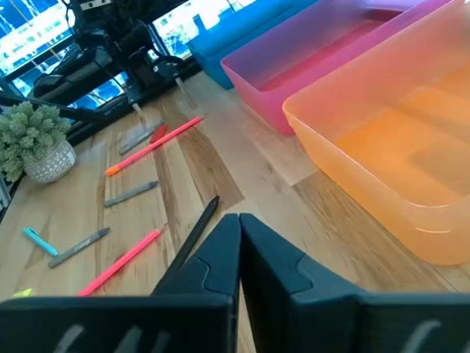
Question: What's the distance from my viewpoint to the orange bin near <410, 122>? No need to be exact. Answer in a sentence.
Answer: The z-distance from the camera to the orange bin near <410, 122> is 0.32 meters.

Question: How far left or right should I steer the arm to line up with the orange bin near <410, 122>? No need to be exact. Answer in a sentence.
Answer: Compared with the fingertips, the orange bin near <410, 122> sits off to the side by 0.18 meters right.

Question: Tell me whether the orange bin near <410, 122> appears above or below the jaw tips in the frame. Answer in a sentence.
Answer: In the frame, the orange bin near <410, 122> is above the jaw tips.

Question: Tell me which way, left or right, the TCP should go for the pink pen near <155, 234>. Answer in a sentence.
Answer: With respect to the fingers, the pink pen near <155, 234> is located on the left.

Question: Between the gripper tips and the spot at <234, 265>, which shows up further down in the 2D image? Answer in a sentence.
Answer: In the 2D image, the spot at <234, 265> appears further down.

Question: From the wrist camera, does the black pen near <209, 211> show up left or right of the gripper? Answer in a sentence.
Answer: In this image, the black pen near <209, 211> sits on the gripper's left.

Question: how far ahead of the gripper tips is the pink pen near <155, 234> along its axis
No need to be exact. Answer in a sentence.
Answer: The approach-axis offset between the TCP and the pink pen near <155, 234> is 0.22 meters.

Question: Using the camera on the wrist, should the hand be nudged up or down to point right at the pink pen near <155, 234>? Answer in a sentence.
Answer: Going by the hand-eye camera, the hand must shift toward the pink pen near <155, 234> down.

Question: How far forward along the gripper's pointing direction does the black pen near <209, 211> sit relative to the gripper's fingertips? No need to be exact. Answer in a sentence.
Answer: To be level with the black pen near <209, 211>, the gripper must still advance 0.22 meters.

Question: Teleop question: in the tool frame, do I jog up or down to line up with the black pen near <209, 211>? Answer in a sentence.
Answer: In gripper coordinates, the vertical direction toward the black pen near <209, 211> is down.

